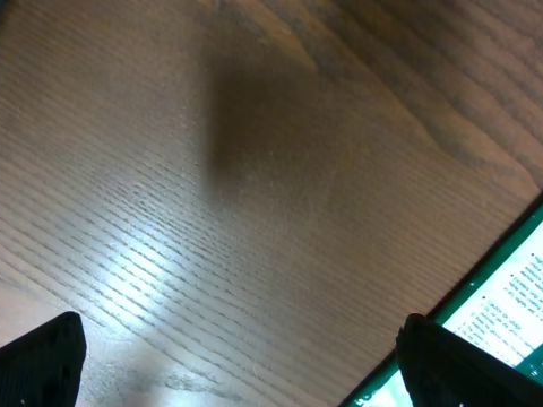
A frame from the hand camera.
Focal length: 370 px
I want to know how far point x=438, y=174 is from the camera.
Close to 20.3 centimetres.
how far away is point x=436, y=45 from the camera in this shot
Its depth is about 19.1 centimetres.
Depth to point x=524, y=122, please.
It's roughly 20.3 centimetres from the lens.
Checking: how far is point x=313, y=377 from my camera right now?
Looks like 21.5 centimetres.
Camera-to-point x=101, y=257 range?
19.1 centimetres, roughly.
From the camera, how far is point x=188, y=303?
It's 20.0 centimetres away.
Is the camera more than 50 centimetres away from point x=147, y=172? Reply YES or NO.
NO
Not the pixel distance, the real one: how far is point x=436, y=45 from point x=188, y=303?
That's roughly 18.6 centimetres.
